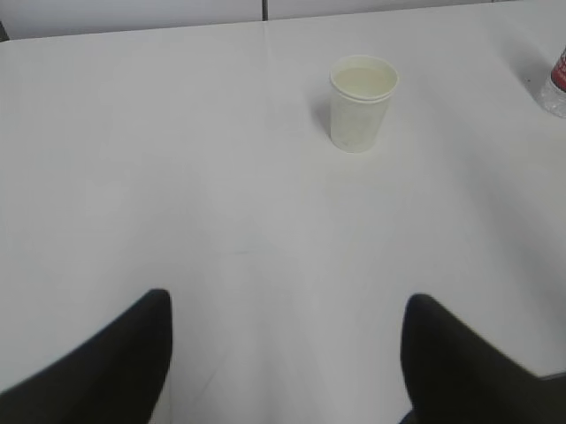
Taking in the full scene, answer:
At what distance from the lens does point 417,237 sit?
0.418m

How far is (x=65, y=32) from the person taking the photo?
2.185 ft

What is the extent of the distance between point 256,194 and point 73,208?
0.182 metres

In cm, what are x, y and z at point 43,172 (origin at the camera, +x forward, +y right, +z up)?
(46.8, -25.5, 2.7)

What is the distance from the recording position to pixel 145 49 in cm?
62.1

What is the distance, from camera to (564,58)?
0.511 metres

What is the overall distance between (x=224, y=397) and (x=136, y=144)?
29.8 centimetres

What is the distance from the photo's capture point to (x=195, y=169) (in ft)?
1.554

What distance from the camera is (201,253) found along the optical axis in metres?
0.404

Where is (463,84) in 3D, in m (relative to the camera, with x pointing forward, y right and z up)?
(0.573, 0.236, 0.148)

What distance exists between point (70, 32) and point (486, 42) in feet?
2.035

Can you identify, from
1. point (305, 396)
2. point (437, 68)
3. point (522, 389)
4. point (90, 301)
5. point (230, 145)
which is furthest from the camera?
point (437, 68)

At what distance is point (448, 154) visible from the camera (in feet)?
1.608

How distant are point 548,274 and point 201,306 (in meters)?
0.308

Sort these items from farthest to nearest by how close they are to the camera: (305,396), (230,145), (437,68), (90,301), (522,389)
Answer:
1. (437,68)
2. (230,145)
3. (90,301)
4. (305,396)
5. (522,389)

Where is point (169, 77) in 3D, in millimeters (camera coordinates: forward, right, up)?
(581, -151, 160)

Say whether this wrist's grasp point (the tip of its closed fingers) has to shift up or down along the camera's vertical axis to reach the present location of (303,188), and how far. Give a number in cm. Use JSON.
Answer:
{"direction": "up", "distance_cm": 4.1}

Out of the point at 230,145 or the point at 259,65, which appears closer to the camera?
the point at 230,145

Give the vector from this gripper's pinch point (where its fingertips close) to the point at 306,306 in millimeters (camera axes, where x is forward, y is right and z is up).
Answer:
(250, 18, -61)

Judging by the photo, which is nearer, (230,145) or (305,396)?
(305,396)

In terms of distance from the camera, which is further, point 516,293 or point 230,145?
point 230,145

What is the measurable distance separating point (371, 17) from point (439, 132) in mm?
273

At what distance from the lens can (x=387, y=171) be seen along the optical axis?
18.58 inches

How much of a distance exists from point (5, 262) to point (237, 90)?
0.322m

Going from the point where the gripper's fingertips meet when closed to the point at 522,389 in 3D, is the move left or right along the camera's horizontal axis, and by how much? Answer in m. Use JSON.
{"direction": "right", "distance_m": 0.039}

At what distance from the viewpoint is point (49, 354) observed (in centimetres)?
34.4

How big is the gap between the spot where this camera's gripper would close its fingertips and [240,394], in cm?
23.7
